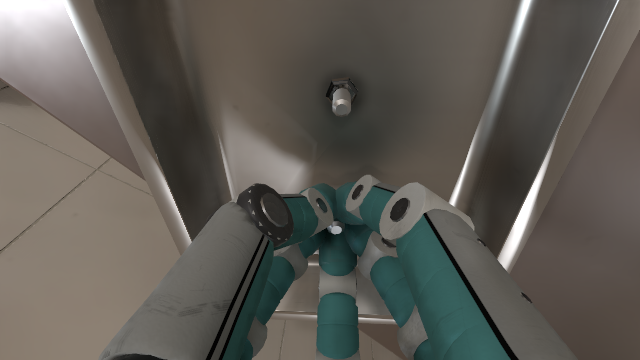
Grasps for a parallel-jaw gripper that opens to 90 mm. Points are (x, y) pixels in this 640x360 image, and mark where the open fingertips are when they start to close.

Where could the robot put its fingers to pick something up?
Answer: [[303, 91], [380, 89]]

